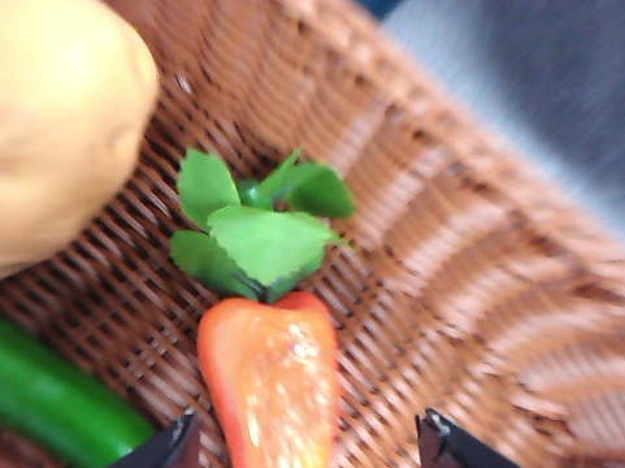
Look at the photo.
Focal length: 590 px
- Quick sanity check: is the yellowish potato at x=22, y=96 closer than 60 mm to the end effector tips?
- No.
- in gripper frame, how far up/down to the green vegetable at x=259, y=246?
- Up: 37 mm.
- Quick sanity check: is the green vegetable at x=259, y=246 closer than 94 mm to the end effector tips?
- Yes.
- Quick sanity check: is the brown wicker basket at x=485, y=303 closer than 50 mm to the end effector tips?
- No.
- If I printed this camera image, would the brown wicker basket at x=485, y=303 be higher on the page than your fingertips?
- Yes.
